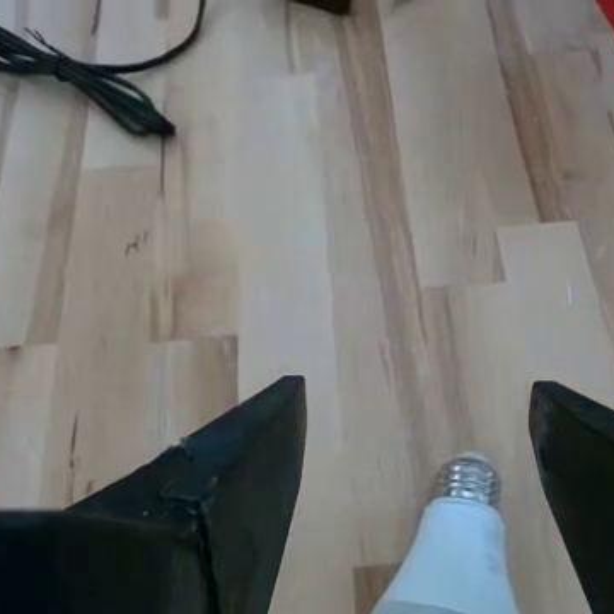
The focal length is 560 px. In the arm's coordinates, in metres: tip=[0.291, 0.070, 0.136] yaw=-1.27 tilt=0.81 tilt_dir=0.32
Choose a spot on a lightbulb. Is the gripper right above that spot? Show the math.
Lightbulb: pixel (446, 544)
Spot straight below the gripper: (405, 502)
Offset right in the picture ≈ 0.013 m
Offset up in the picture ≈ -0.019 m
Picture right, in the arm's axes = (cos(yaw), sin(yaw)) = (cos(-1.27), sin(-1.27)) = (0.296, -0.955)
Picture up, in the arm's axes = (-sin(yaw), cos(yaw)) = (0.955, 0.296)
Move = offset right × picture right + offset up × picture up = 0.013 × (0.296, -0.955) + (-0.019) × (0.955, 0.296) = (-0.014, -0.018) m
Target = tip + move = (0.291, 0.070) + (-0.014, -0.018) = (0.277, 0.052) m
Length of the move = √((-0.014)² + (-0.018)²) = 0.023 m
Lined up (within 0.02 m)? 0.023 ≥ 0.02, so no
